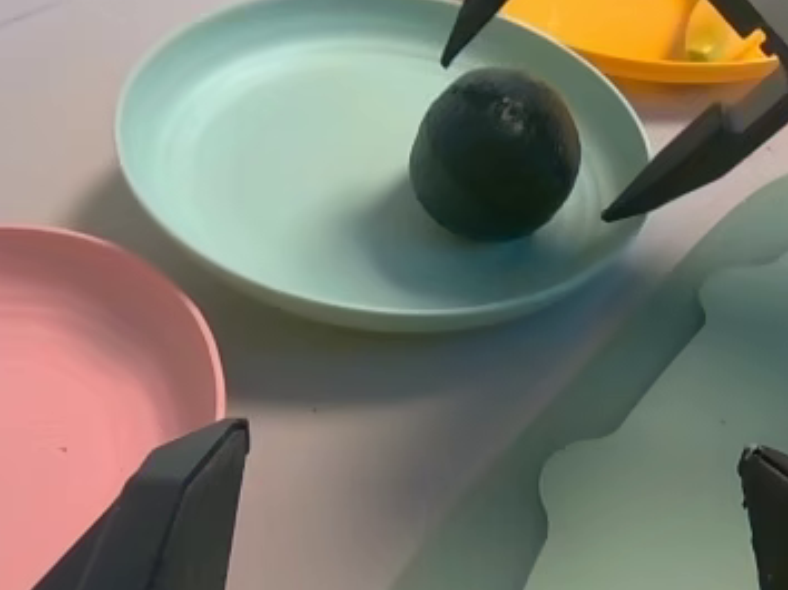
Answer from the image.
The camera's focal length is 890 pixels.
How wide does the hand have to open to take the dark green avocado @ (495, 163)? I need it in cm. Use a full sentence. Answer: Measured across, the dark green avocado @ (495, 163) comes to 5.7 centimetres.
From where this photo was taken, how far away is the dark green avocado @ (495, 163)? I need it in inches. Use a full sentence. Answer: Relative to the camera, the dark green avocado @ (495, 163) sits at a depth of 11.6 inches.
